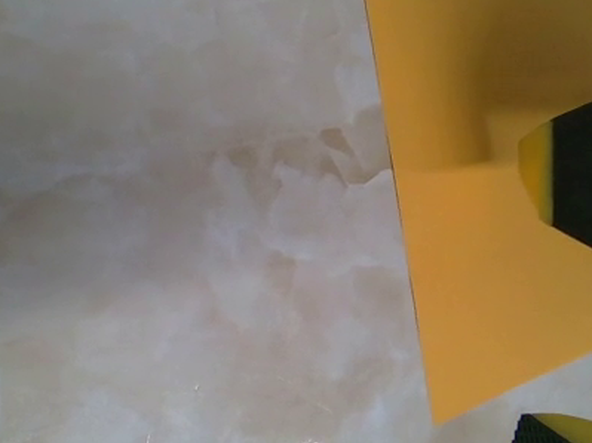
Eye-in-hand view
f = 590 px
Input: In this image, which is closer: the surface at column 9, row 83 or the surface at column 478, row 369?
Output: The surface at column 9, row 83
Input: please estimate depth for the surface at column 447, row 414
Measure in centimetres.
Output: 23 centimeters
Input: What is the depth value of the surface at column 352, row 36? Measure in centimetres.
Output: 21 centimeters
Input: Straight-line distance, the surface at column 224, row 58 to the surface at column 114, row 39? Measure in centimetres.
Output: 4 centimeters
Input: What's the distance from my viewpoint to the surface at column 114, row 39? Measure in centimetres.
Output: 16 centimeters
